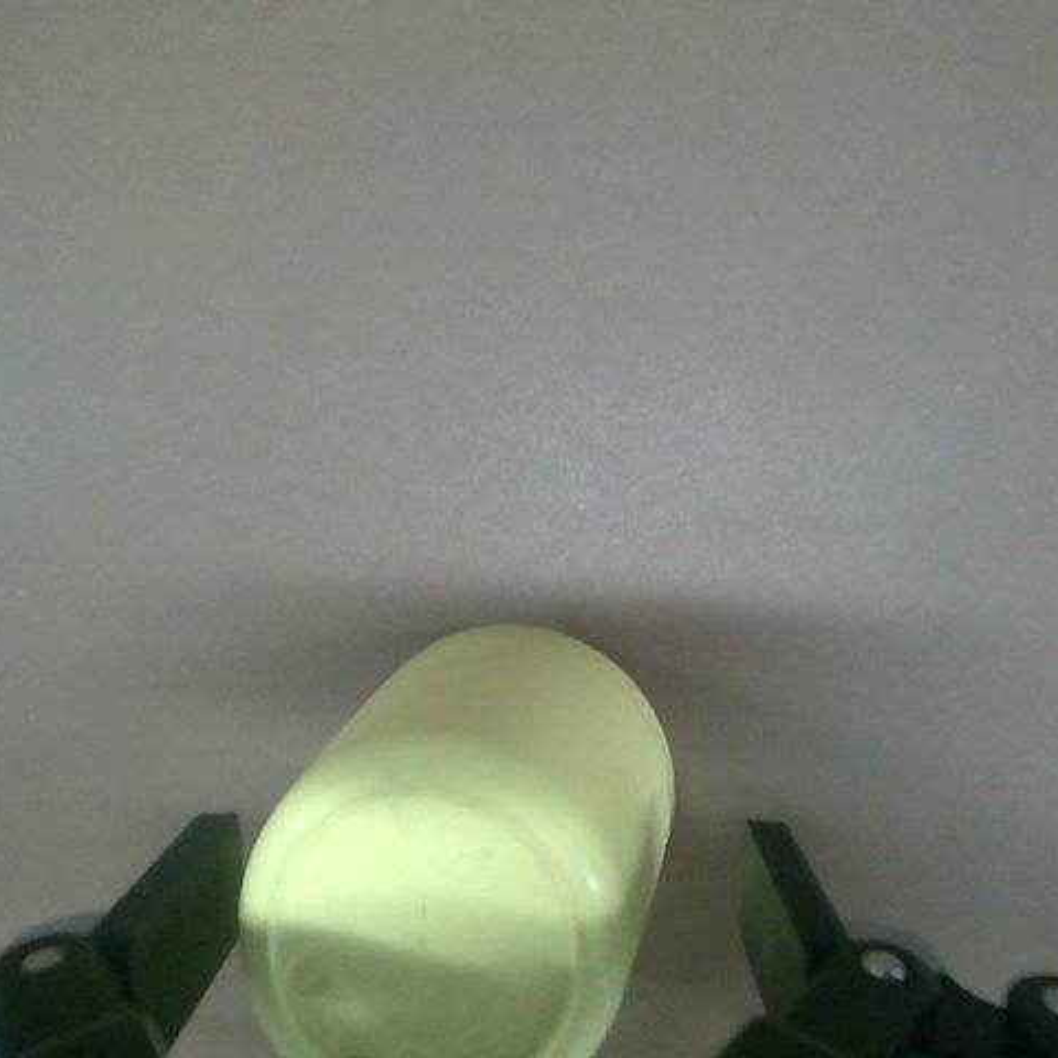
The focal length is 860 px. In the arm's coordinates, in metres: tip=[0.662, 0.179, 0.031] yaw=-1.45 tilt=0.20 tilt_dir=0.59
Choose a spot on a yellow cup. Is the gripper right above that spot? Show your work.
Yellow cup: at (450, 880)
Going straight down, the gripper lands at: (500, 842)
Gap right in the image ~ 0.000 m
Gap up in the image ~ 0.010 m (measured in the arm's xy plane; from this camera angle, the point appears below the landing spot)
Image right, in the arm's axes = (cos(yaw), sin(yaw)) = (cos(-1.45), sin(-1.45)) = (0.121, -0.993)
Image up, in the arm's axes = (-sin(yaw), cos(yaw)) = (0.993, 0.121)
Move = gap right * image right + gap up * image up = 0.000 * (0.121, -0.993) + 0.010 * (0.993, 0.121) = (0.010, 0.001) m
Target = tip + move = (0.662, 0.179) + (0.010, 0.001) = (0.672, 0.180) m
Length of the move = sqrt(0.010**2 + 0.001**2) = 0.010 m
Lined up (within 0.02 m)? 0.010 < 0.02, so yes
